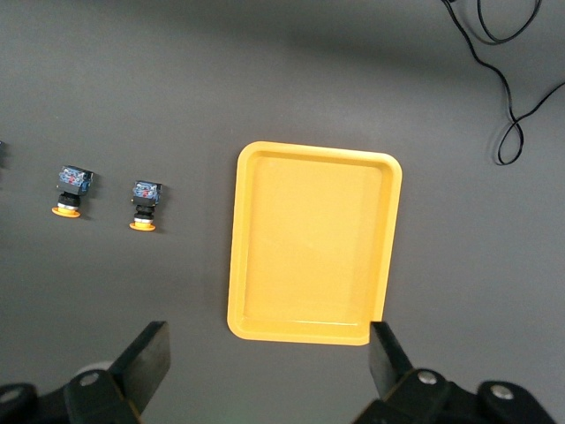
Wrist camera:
How far would I have to move to get from the orange-yellow buttons at column 71, row 190 to the point at column 468, row 115 in a straight line? Round it.
About 66 centimeters.
What depth would a depth sensor at the camera report for the orange-yellow buttons at column 71, row 190? Round it.
It's about 54 centimeters away.
From where this photo was taken, how far away is the point at column 387, row 115? Round it.
The point at column 387, row 115 sits about 57 centimeters away.
what's the real distance the point at column 480, row 44 to the point at column 64, row 36
Round it.
About 66 centimeters, straight-line.
If I'm looking through this camera, how far away is the point at column 140, row 177? Round it.
The point at column 140, row 177 sits about 57 centimeters away.
Give the 3D distance separating the point at column 140, row 177 and the point at column 293, row 227. Round it.
Approximately 27 centimeters.
